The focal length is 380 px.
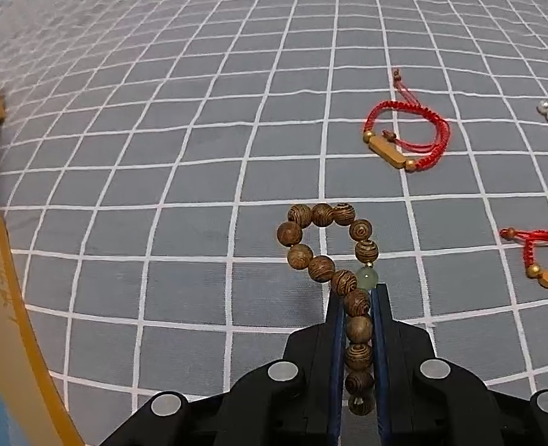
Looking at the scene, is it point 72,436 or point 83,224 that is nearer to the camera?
point 72,436

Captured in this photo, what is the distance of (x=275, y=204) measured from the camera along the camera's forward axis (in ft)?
0.709

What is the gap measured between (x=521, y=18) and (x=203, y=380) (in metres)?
0.519

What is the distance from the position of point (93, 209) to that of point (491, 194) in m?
0.257

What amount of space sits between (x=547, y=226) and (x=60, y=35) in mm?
628

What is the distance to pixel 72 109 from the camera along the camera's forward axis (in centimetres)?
30.8

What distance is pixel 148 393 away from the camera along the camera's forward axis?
0.167 meters

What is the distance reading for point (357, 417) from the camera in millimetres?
149

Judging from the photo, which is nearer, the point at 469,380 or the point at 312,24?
the point at 469,380

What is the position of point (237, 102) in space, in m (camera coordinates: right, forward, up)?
(-0.031, 0.279, 0.092)

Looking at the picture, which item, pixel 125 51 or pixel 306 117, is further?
pixel 125 51

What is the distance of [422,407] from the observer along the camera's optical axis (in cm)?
6.4

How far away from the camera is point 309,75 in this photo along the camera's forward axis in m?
0.292

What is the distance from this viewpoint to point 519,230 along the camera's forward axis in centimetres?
18.0

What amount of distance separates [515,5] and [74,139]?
55.9 cm

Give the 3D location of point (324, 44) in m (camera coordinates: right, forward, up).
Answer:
(0.042, 0.322, 0.168)

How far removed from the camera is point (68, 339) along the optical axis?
0.612 feet
